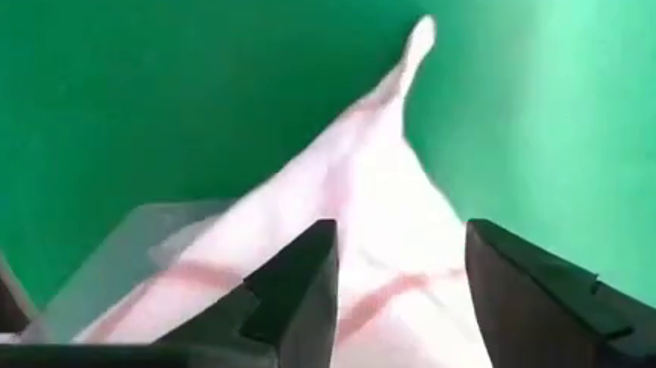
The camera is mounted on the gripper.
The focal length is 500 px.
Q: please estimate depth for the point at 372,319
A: 0.230 m.
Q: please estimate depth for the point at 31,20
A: 0.198 m.
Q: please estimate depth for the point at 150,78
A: 0.207 m.
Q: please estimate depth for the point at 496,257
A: 0.086 m.
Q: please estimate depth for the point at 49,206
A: 0.257 m.
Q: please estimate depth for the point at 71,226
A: 0.264 m.
